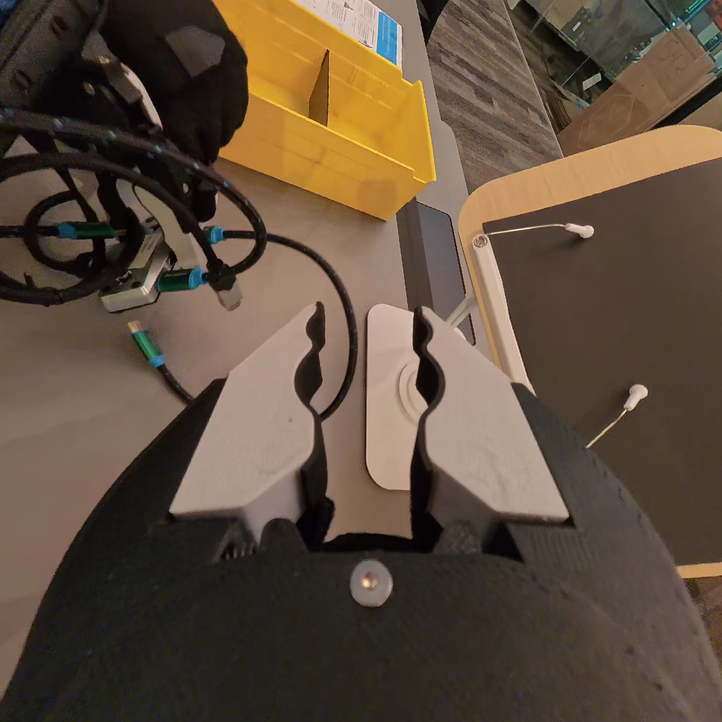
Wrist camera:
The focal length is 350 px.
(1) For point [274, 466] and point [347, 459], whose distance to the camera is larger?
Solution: point [347, 459]
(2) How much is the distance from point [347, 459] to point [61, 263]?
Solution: approximately 30.4 centimetres
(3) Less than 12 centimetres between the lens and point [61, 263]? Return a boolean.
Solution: false
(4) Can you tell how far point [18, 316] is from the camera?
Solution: approximately 27.9 centimetres
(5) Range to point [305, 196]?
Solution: approximately 46.2 centimetres
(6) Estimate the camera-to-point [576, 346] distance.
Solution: approximately 27.2 centimetres
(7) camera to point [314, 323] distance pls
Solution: approximately 12.1 centimetres
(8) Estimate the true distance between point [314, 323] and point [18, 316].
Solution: approximately 29.9 centimetres
